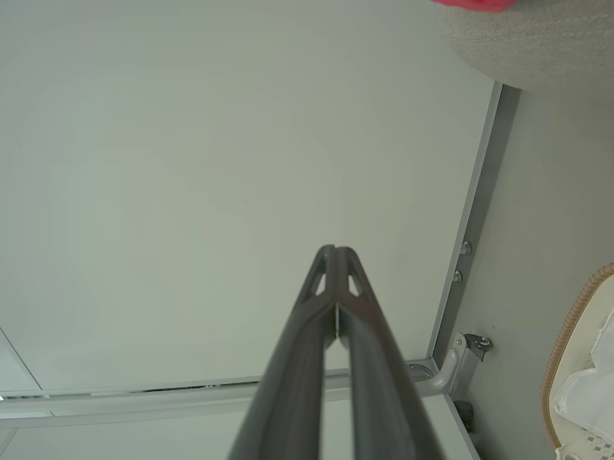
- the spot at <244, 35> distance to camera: 21.0 inches
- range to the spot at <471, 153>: 25.8 inches
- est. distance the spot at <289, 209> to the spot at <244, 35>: 13.1 inches
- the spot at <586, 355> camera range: 14.6 inches
